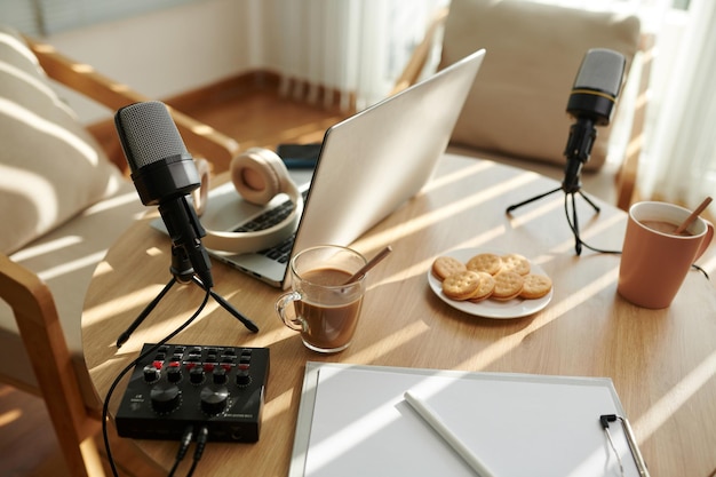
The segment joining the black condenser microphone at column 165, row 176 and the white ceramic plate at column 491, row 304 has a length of 15.4 inches.
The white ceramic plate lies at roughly 46.2 inches from the camera.
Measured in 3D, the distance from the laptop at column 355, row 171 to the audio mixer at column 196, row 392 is 11.8 inches.
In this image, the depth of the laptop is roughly 44.9 inches.
